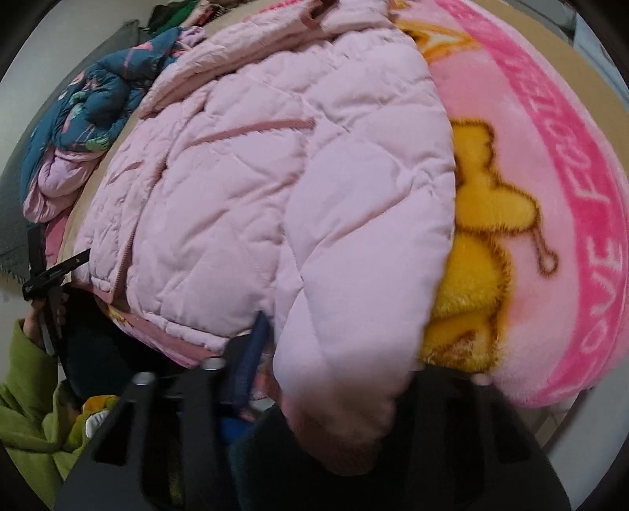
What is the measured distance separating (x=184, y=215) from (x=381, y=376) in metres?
0.165

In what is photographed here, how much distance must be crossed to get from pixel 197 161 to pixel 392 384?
0.709 ft

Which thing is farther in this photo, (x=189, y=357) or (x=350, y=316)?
(x=189, y=357)

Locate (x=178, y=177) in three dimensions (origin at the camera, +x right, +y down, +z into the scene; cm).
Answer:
(-12.4, -7.4, 18.9)

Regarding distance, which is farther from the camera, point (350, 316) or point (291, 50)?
point (291, 50)

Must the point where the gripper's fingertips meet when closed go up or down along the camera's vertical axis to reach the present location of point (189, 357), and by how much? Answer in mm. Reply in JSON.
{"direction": "down", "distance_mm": 32}

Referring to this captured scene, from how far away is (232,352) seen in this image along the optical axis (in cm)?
8.6

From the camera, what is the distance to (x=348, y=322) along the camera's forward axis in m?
0.085

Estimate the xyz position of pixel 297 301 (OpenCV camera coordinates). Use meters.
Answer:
(-0.007, 0.019, 0.104)

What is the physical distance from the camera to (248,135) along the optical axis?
0.173 metres

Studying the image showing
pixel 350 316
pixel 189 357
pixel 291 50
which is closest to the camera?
pixel 350 316

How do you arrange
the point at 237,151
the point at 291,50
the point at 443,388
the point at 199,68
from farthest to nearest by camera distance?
the point at 199,68, the point at 291,50, the point at 237,151, the point at 443,388

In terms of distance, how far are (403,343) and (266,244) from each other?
0.085 m

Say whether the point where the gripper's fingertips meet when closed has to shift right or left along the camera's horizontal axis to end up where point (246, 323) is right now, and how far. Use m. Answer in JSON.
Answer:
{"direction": "left", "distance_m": 0.038}

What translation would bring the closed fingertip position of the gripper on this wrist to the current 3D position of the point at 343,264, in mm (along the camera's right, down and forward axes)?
(11, -34, -32)

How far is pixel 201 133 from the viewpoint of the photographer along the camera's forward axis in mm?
212

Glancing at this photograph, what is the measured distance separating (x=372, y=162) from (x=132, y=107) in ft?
3.635

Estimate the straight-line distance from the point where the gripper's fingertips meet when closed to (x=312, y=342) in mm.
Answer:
40

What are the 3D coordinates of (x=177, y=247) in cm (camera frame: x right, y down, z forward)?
(-9.7, -0.7, 15.4)

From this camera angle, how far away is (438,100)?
0.141 meters

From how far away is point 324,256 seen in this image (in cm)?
10.3

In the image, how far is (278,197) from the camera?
0.137 metres

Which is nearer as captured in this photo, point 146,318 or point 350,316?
point 350,316

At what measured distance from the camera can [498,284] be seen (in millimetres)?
102

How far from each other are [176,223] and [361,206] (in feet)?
0.452

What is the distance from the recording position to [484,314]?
3.94 inches

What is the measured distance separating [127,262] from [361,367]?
0.254 metres
